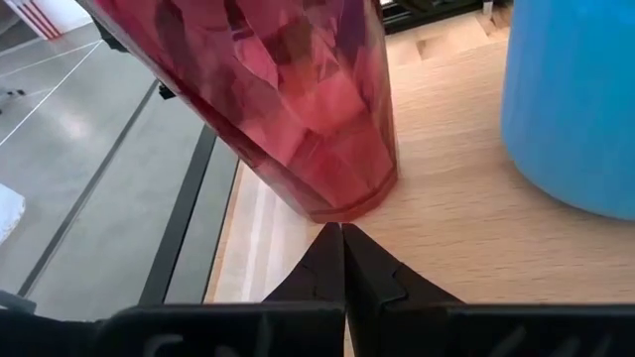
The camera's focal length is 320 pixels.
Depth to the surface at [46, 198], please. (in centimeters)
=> It's 206.4 centimeters away.
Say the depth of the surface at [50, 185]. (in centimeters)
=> Close to 214.8 centimeters.
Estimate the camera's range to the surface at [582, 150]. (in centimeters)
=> The camera is 9.4 centimeters from the surface at [582, 150].
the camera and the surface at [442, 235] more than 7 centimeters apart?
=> Yes.
